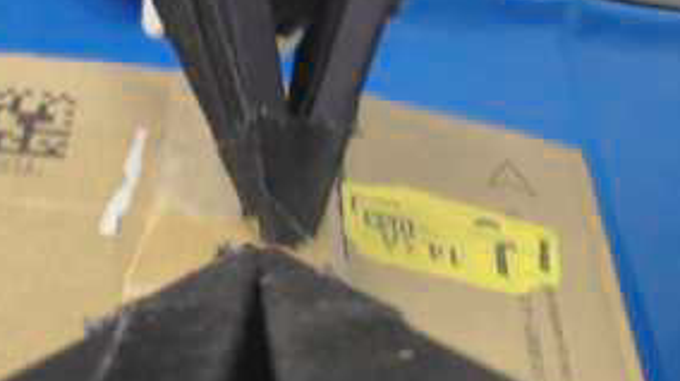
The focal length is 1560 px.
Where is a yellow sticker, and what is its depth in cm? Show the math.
Location: (410, 228)
Opposite edges: (344, 213), (560, 267)
Apparent size = √((560 - 344)² + (267 - 213)²) = 223 px
True size ≈ 6.0 cm
Distance from the camera = focal length × true size / apparent size = 1560 × 6.0 / 223 = 42.0 cm
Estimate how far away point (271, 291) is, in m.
0.131
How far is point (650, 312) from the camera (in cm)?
58.5
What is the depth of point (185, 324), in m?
0.117
